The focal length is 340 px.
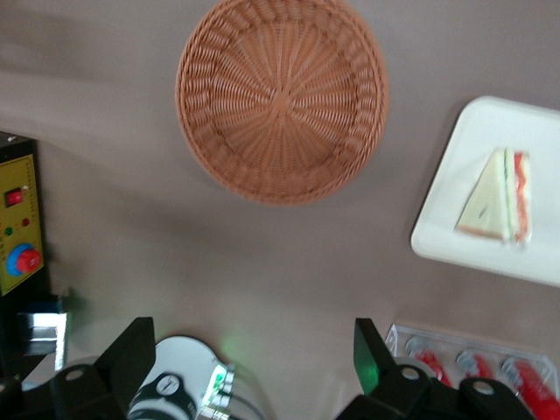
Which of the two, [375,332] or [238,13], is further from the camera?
[238,13]

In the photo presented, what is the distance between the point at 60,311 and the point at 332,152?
0.600 meters

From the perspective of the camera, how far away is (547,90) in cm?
47.8

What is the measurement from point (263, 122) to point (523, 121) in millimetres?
384

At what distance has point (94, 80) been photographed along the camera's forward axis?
530mm

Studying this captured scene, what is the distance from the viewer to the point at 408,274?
0.617m

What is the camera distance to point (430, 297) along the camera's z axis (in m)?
0.632

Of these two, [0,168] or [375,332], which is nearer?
[375,332]

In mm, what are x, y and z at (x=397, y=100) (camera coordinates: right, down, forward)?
(171, -169, 501)

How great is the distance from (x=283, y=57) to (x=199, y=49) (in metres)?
0.115

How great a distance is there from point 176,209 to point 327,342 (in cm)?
40.3

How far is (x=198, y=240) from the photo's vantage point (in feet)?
2.059

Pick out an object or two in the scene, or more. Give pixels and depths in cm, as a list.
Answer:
- sandwich (499,197): 49.6 cm
- basket (282,99): 50.2 cm
- tray (534,122): 49.5 cm

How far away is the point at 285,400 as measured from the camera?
0.777m

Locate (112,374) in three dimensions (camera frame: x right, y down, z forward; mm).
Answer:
(-57, 54, 113)

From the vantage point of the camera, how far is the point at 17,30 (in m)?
0.511

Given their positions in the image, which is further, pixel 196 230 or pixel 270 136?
pixel 196 230

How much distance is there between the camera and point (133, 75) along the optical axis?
521mm
